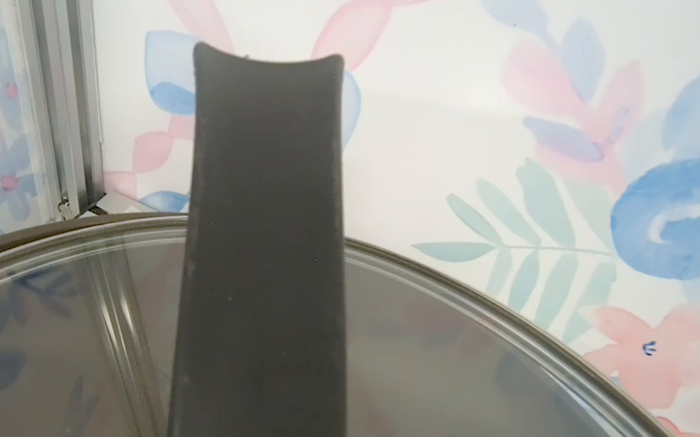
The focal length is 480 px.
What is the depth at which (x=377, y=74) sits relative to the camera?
270 mm

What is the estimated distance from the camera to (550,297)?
0.309 meters

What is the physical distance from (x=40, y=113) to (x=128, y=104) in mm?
61

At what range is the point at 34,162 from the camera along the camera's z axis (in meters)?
0.319

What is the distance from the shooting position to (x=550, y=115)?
0.859ft

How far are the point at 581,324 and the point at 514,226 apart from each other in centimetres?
7.0

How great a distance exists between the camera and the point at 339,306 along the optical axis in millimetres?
96

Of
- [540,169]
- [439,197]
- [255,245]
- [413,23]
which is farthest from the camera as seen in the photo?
[439,197]

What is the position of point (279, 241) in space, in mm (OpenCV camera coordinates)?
(-15, 4, 96)

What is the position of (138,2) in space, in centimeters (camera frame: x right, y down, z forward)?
(-13.0, -12.4, 28.2)

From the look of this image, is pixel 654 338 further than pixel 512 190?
Yes

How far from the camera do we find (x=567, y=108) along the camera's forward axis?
25.9cm

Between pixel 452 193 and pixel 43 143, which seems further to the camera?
pixel 43 143

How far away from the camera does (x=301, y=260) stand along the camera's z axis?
0.096 meters

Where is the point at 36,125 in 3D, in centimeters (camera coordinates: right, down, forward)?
(-21.9, -6.2, 30.5)

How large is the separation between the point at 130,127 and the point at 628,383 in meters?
0.354

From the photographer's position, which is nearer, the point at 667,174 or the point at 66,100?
the point at 667,174

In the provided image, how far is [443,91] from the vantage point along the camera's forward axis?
0.877 feet

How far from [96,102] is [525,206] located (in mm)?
284

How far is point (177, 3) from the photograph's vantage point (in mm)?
277

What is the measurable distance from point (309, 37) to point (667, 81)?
16.2 cm

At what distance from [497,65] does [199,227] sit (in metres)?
0.202

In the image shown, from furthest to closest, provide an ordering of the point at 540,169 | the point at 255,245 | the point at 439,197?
the point at 439,197 → the point at 540,169 → the point at 255,245
